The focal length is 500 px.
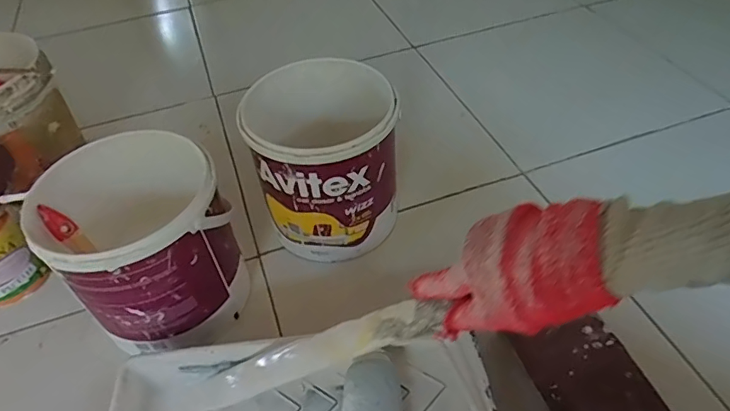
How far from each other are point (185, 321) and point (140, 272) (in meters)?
0.09

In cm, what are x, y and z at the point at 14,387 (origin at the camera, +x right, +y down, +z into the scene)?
(-39.4, 20.5, 56.5)

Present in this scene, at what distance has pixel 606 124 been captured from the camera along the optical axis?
1440 mm

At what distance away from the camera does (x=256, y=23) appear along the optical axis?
1.30m

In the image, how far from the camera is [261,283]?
64.6 cm

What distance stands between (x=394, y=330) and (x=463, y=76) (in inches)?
48.27

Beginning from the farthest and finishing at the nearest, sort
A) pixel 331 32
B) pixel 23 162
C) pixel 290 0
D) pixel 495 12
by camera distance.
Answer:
pixel 495 12 → pixel 290 0 → pixel 331 32 → pixel 23 162

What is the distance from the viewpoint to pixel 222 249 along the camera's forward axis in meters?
0.55

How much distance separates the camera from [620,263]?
296 millimetres

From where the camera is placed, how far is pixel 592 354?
49.7cm

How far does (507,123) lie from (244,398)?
1.29m

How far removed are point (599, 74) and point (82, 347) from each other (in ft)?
4.10

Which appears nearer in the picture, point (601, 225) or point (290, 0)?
point (601, 225)

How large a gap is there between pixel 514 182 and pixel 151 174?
497mm

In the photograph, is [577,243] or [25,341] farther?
[25,341]

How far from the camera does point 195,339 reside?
1.878ft

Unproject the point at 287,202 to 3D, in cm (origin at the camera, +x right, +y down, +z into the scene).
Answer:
(-9.1, -0.3, 58.5)

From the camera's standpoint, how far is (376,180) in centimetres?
58.3

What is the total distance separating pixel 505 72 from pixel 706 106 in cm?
50.0

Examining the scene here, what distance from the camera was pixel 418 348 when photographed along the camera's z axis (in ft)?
1.70

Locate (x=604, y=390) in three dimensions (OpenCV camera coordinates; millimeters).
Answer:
(225, 174, 472)

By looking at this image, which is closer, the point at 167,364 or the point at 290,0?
the point at 167,364

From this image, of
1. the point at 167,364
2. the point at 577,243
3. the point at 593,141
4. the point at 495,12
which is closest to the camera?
the point at 577,243
